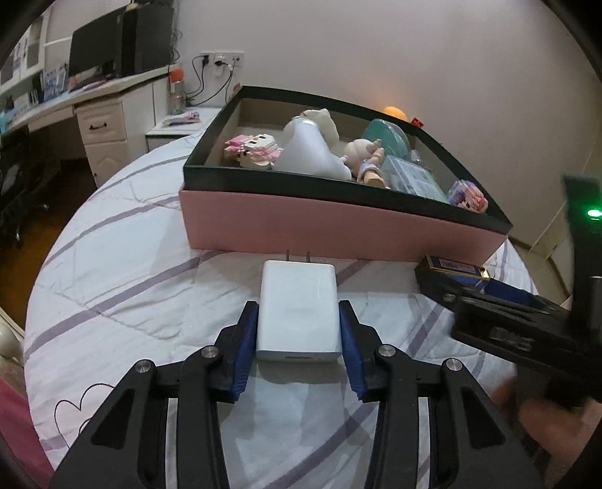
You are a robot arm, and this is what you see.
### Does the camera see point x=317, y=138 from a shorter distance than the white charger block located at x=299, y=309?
No

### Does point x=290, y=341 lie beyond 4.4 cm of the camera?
Yes

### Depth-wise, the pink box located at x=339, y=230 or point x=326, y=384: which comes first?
point x=326, y=384

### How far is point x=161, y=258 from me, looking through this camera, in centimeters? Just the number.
13

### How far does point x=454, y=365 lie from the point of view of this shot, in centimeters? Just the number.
6

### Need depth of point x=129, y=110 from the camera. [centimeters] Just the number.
65

